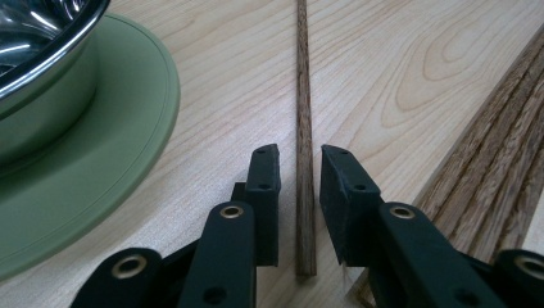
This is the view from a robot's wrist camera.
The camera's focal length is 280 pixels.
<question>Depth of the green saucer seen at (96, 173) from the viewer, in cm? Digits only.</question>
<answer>11.0</answer>
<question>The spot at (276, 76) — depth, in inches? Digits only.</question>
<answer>5.8</answer>
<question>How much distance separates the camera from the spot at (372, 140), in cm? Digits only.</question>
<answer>12.8</answer>
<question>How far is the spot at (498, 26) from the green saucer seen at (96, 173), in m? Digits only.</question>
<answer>0.243</answer>
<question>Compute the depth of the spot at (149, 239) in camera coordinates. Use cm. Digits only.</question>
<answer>10.2</answer>
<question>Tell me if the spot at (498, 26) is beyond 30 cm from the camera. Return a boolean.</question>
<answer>False</answer>
